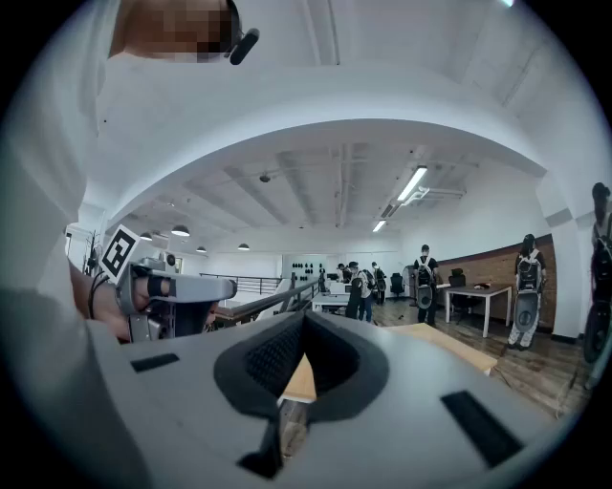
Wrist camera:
Q1. Give me the range from the camera to the surface at (237,166).
1: 2.4 feet 2: 10.1 feet 3: 1.1 feet 4: 4.9 feet
A1. 2

Q2. Is distance camera to the surface at (343,137) smaller than 4.1 feet?
1: No 2: Yes
A2. 2

Q3. Depth reading at the surface at (250,198)?
1: 6.7 feet 2: 31.6 feet 3: 68.7 feet 4: 14.5 feet
A3. 4

Q4. How far off is the surface at (262,238) from whoever took this picture?
1: 18.6 feet 2: 32.0 feet
A4. 1

